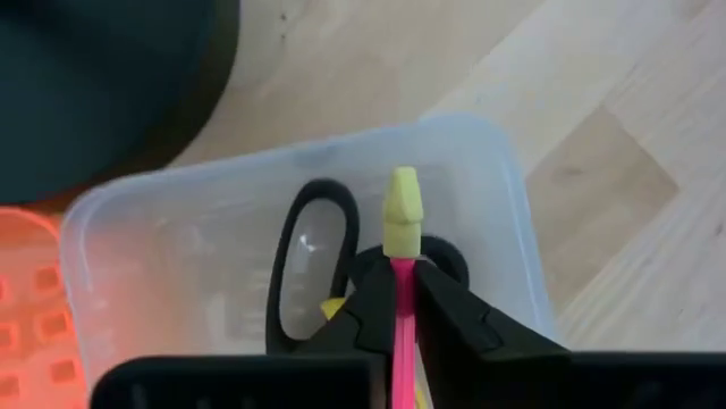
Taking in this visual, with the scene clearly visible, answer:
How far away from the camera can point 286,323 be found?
0.130m

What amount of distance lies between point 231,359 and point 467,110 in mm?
130

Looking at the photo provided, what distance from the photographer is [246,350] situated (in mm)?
130

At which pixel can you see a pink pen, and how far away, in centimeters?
[402, 232], 9.4 centimeters

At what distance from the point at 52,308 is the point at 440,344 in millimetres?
131

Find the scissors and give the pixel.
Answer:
[309,256]

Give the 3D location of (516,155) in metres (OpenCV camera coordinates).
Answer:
(0.059, -0.021, 0.143)

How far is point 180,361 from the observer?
36mm

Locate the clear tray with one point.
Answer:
(149, 238)

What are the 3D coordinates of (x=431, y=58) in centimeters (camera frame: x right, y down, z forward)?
(2.5, -5.8, 14.2)

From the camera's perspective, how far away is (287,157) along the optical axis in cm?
13.7

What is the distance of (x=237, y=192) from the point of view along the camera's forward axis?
0.430ft

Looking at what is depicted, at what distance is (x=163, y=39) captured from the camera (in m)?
0.109

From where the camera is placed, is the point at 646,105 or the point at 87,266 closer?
the point at 87,266

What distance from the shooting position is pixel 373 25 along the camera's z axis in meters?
0.141

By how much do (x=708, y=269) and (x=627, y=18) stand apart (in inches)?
4.17

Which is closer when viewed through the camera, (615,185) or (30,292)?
(30,292)

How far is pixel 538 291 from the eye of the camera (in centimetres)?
14.0

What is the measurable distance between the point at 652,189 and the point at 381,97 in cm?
11.4
